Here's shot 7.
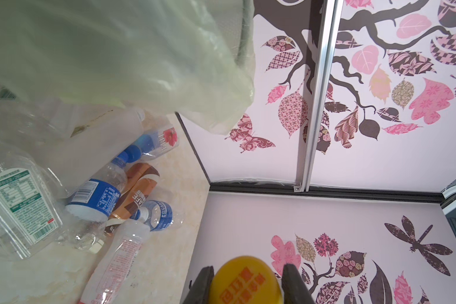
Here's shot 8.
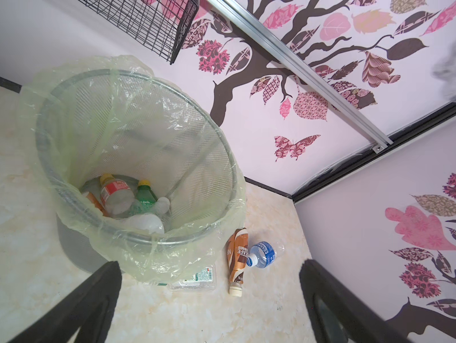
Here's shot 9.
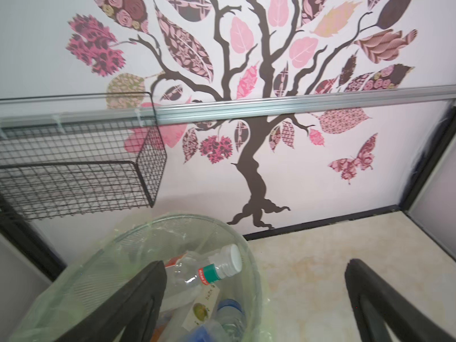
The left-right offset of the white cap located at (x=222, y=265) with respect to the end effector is 43 mm left.
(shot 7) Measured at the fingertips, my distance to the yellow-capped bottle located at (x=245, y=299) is 24 mm.
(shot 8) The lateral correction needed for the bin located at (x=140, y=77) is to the left.
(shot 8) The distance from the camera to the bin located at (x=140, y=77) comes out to 312 mm.
